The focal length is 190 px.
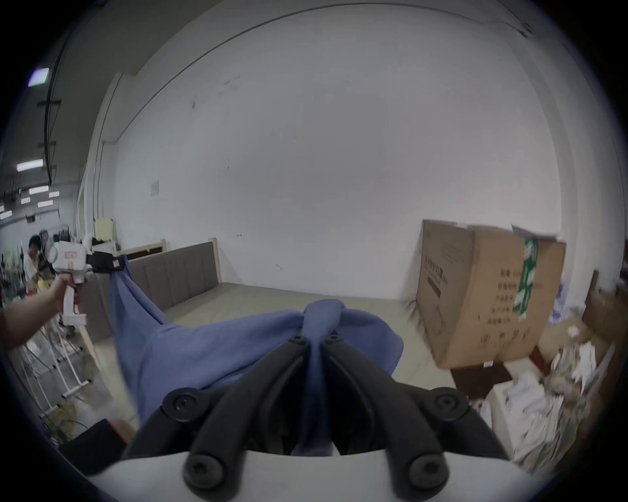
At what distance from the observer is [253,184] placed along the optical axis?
123.8cm

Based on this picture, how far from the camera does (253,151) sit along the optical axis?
1190 mm

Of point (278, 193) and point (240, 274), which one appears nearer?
point (278, 193)

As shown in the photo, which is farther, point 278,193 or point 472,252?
point 278,193

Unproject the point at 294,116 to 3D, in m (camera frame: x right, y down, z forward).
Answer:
(-0.134, -0.926, 1.056)

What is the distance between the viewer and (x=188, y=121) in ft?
4.236

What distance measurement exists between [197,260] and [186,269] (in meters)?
0.121

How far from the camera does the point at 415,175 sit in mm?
925

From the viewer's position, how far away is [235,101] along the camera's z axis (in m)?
1.144

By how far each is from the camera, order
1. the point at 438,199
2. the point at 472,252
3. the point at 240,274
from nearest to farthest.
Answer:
the point at 472,252 → the point at 438,199 → the point at 240,274

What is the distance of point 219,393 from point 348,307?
1.050 m

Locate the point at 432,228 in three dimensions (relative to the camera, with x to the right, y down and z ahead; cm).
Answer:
(60.2, -11.7, 81.6)

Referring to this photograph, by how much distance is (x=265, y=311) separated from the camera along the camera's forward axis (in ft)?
3.269

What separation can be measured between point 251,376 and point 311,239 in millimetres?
1141

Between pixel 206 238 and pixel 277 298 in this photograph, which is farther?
pixel 206 238

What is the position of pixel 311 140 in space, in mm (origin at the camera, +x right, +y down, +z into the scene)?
(-12, -713, 1062)

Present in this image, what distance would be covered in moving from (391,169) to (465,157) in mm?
509

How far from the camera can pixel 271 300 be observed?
3.709ft

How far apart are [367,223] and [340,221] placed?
163mm

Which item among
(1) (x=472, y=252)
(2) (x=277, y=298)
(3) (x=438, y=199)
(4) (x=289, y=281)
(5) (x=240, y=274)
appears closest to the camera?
(1) (x=472, y=252)

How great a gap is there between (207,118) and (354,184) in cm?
148.4

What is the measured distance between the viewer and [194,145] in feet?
4.338

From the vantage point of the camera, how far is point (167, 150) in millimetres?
1422
